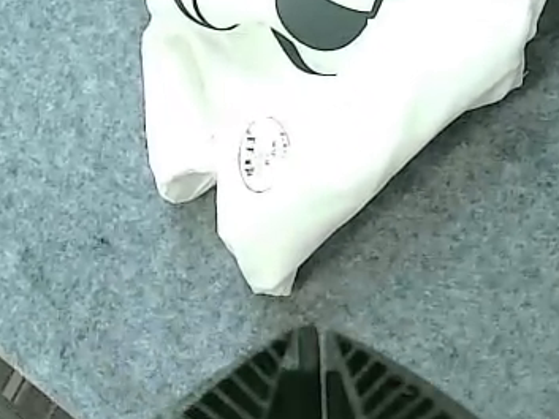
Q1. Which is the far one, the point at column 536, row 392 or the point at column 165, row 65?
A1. Of the pair the point at column 536, row 392 and the point at column 165, row 65, the one farther out is the point at column 165, row 65.

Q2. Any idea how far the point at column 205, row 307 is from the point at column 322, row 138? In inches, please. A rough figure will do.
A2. The distance separating the point at column 205, row 307 and the point at column 322, row 138 is roughly 3 in.

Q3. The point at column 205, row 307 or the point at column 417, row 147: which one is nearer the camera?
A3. From the camera's viewpoint, the closer of the point at column 205, row 307 and the point at column 417, row 147 is the point at column 417, row 147.

